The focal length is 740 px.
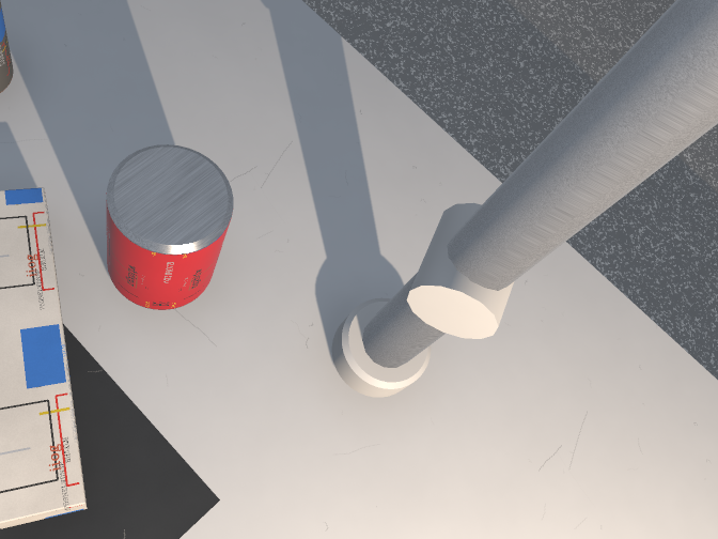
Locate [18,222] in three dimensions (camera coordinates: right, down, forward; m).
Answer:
(-0.221, -0.030, 0.494)

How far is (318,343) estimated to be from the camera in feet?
1.843

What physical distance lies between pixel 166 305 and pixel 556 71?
1330 mm

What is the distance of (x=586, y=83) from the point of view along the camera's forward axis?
164.4cm

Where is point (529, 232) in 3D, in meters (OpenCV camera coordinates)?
(0.077, -0.017, 0.332)

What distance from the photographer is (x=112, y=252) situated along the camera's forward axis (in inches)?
19.00

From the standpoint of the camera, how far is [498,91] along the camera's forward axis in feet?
5.108

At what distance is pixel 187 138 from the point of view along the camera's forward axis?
59.4cm

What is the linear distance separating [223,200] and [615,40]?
152.9 centimetres

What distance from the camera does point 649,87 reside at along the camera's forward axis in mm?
246

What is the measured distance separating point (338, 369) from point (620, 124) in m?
0.333

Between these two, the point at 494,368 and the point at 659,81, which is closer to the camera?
the point at 659,81

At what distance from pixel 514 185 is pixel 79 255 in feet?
1.106

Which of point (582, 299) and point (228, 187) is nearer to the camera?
point (228, 187)

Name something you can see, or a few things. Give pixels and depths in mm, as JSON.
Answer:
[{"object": "box", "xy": [21, 358], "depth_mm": 463}, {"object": "can", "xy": [166, 225], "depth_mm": 444}]

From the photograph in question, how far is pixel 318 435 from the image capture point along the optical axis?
0.536 m

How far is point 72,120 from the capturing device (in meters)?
0.571

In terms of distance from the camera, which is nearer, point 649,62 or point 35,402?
point 649,62
